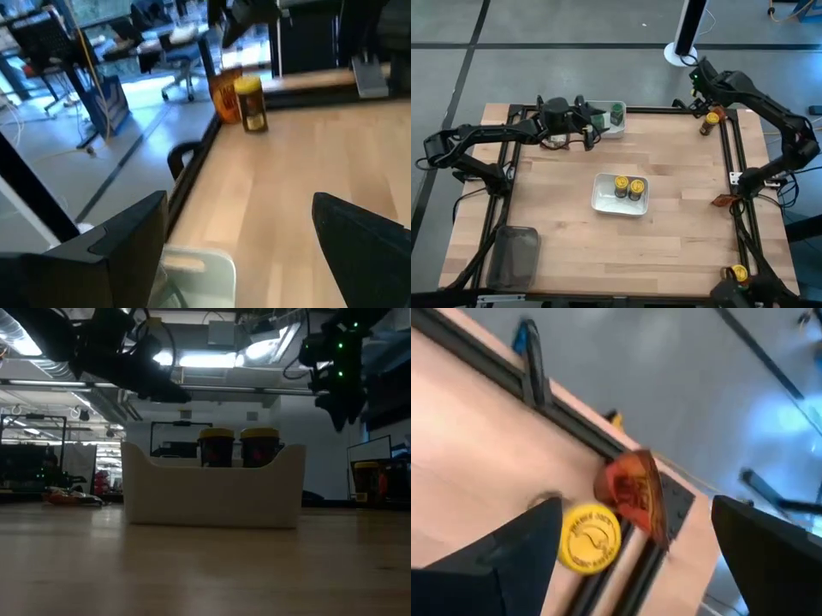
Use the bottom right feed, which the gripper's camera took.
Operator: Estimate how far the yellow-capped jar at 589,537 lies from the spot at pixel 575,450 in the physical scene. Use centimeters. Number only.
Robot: 12.7
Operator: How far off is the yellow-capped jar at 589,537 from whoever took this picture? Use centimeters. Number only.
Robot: 20.6
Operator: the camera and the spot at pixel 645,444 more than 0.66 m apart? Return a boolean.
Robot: true
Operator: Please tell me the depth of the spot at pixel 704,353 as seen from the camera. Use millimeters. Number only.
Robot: 1549
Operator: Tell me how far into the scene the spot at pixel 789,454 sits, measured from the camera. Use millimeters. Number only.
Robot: 1914
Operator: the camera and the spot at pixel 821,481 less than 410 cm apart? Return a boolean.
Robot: true
